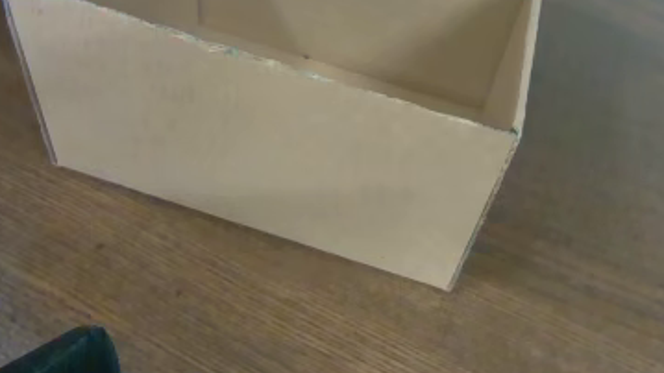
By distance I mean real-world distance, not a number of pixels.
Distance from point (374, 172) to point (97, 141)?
Close to 12.6 cm.
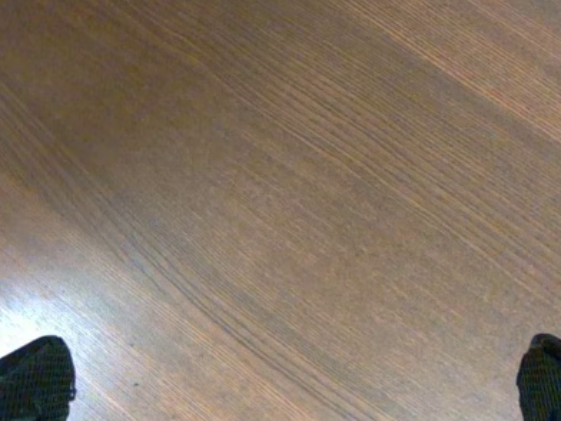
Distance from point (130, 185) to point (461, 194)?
Close to 27.1 cm.
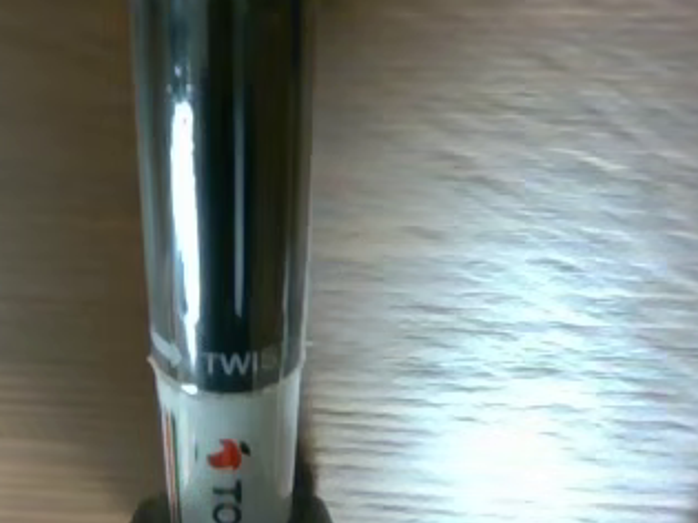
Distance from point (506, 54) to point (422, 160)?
Close to 1.2 cm.
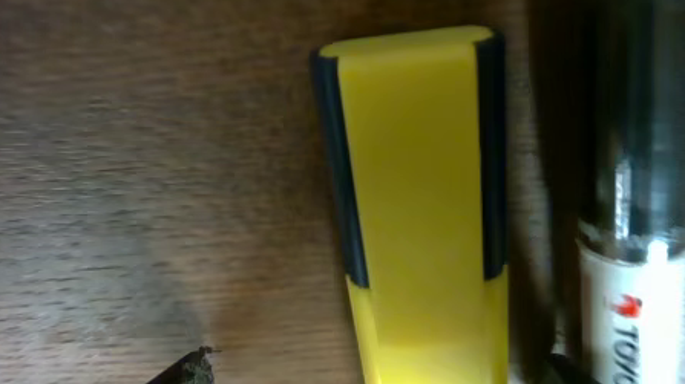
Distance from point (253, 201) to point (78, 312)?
Close to 4.6 cm.
